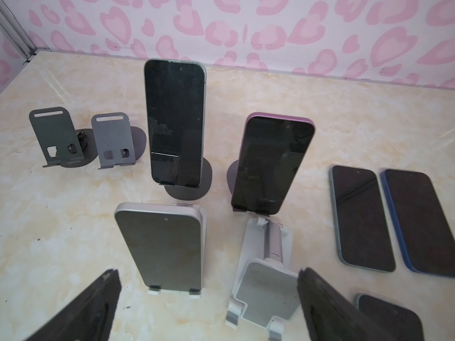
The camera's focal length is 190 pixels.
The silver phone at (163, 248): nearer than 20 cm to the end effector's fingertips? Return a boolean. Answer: True
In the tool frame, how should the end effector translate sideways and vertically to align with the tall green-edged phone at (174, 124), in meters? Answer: Left 0.038 m / up 0.030 m.
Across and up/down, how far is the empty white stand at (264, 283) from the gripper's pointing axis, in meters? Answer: Right 0.058 m / down 0.094 m.
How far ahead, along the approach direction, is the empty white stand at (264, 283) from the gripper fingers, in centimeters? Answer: 6.2 cm.
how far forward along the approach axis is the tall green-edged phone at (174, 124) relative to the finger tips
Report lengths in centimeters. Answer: 17.3 cm.
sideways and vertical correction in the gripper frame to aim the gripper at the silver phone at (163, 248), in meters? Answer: Left 0.039 m / down 0.051 m.
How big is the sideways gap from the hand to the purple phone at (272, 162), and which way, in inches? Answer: Right 3.1 in.
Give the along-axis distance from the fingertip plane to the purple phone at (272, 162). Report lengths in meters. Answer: 0.144 m.
